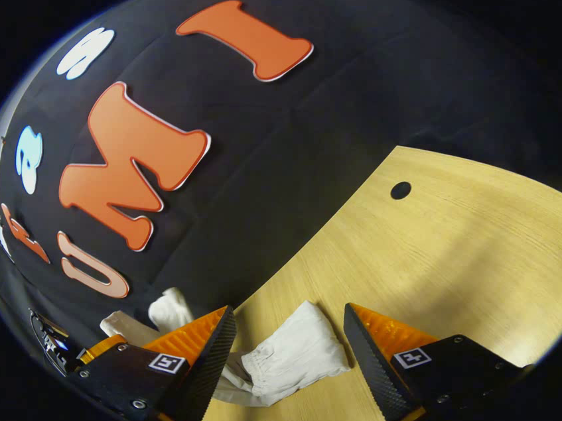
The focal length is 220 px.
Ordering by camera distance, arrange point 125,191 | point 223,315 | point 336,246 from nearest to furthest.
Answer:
point 223,315
point 125,191
point 336,246

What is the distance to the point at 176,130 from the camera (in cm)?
35.1

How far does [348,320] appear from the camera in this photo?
0.122m

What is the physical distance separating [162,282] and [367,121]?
0.745 metres

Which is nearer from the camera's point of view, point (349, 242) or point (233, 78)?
point (233, 78)

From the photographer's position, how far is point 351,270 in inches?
15.51

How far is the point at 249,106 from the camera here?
0.374 meters

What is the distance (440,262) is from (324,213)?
0.338 metres

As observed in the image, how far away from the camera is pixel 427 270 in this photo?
10.26 inches

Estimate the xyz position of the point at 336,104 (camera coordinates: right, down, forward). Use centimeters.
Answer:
(12.4, -27.5, 41.5)

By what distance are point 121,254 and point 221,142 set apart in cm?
42.1

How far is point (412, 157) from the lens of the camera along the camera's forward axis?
17.44 inches

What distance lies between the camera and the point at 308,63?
0.353m

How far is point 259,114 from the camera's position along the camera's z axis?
1.267ft

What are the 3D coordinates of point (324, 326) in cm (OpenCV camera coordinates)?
(7.5, 22.5, 30.7)

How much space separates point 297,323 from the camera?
0.351 metres

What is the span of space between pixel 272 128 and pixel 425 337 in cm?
43.9

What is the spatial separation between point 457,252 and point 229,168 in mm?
452

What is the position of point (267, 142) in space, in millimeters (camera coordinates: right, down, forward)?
(-28, -160, 420)

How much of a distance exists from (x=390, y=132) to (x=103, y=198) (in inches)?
29.14

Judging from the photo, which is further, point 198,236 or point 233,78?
point 198,236

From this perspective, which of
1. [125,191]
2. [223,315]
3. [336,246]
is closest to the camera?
[223,315]
